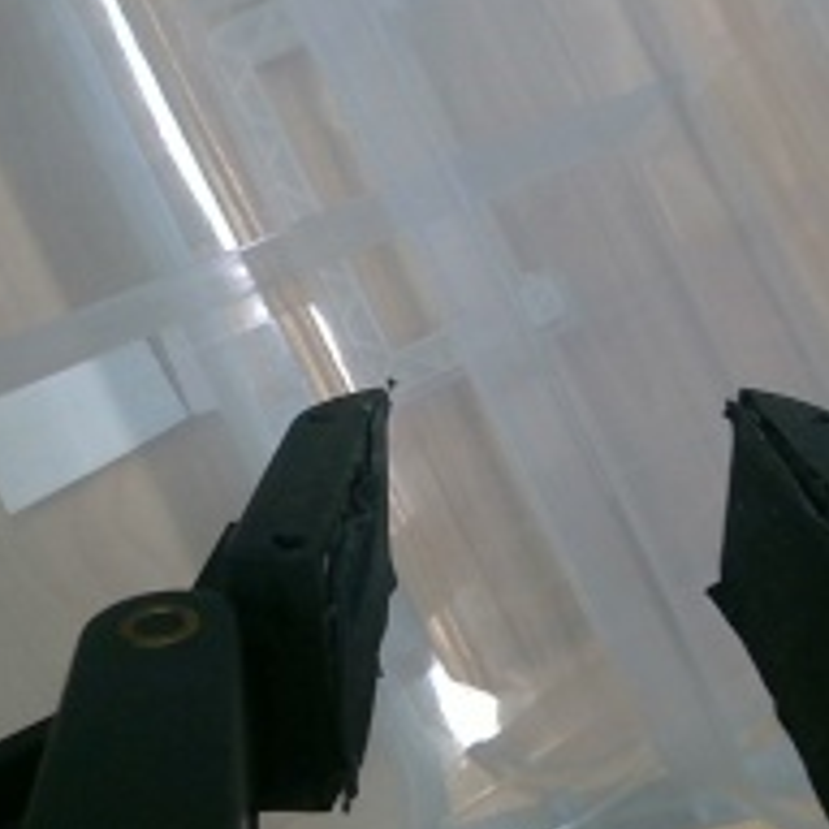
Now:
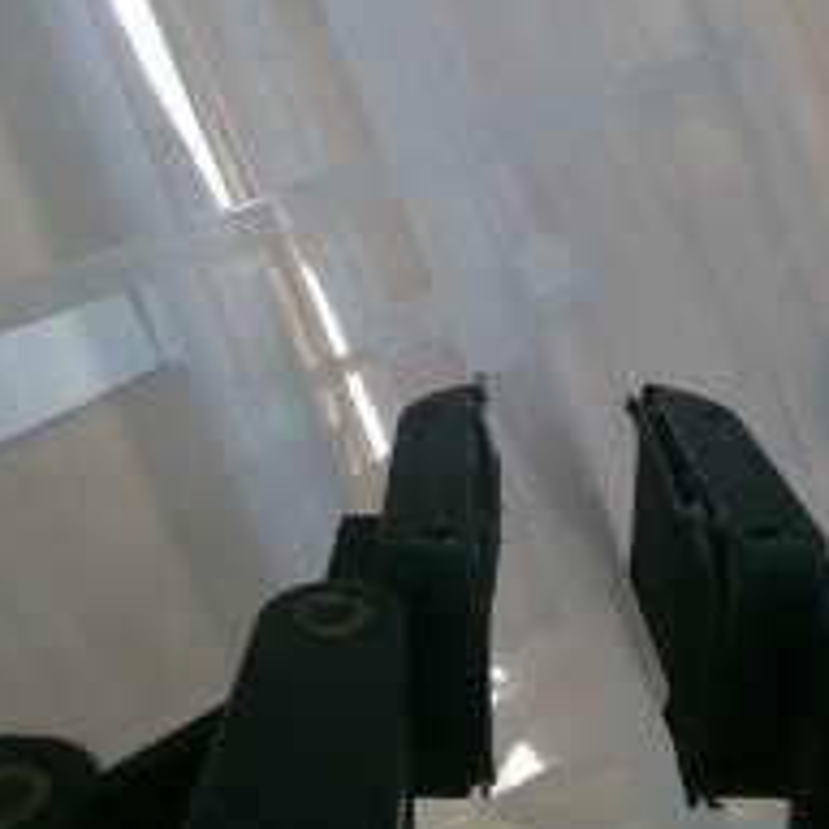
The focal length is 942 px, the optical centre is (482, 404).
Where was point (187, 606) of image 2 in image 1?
hidden
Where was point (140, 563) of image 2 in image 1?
hidden
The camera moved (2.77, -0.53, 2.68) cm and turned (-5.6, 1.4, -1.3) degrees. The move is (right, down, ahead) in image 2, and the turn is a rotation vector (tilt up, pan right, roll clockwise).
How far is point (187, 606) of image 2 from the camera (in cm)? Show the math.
Match in image 1: hidden, so can't triangulate
Depth ≈ 23.9 cm
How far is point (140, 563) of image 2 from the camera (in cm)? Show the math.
Match in image 1: hidden, so can't triangulate
Depth ≈ 23.7 cm
